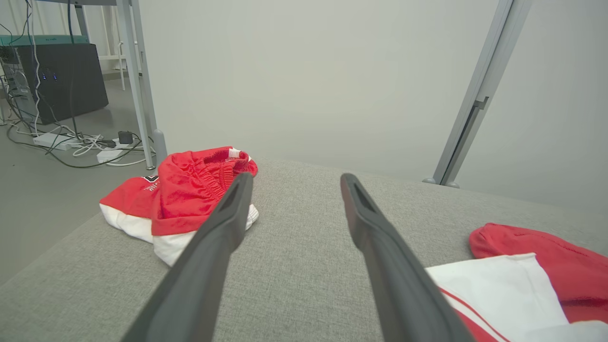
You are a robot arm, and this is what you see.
* **distance from camera to the surface at [75, 143] (cm):** 113.5
* **range to the surface at [442, 201] (cm):** 37.2
* **camera range gap the surface at [197, 33] over the surface at [416, 227] (cm):** 36.9
* **distant one of the surface at [254, 77], the surface at [357, 228]:** surface at [254, 77]
